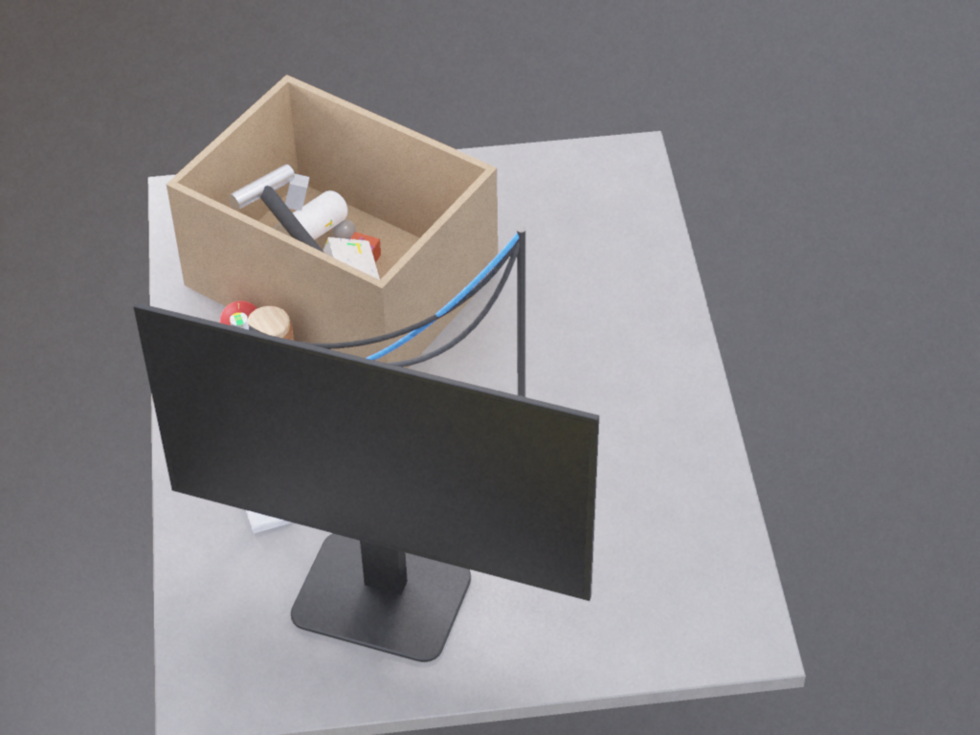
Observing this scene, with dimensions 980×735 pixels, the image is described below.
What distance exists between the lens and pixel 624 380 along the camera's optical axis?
10.071ft

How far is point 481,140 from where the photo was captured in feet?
15.15

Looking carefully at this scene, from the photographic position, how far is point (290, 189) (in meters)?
3.15

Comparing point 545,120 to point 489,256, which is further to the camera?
point 545,120

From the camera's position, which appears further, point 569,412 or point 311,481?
point 311,481

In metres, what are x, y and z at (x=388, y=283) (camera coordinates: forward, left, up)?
(2.910, 0.147, 0.120)

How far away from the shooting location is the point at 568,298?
3185 millimetres

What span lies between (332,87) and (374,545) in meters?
2.22

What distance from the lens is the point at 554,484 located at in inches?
97.91

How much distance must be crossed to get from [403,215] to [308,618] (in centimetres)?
77.1

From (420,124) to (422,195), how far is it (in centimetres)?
148.8

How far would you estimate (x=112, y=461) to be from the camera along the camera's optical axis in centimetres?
400.4

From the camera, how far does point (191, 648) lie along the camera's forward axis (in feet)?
9.04

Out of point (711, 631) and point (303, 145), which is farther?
point (303, 145)

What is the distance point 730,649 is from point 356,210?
1.02m

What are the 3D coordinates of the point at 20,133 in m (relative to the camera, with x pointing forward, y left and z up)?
(4.651, 1.079, 0.538)

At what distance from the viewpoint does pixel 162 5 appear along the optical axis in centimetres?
495.7
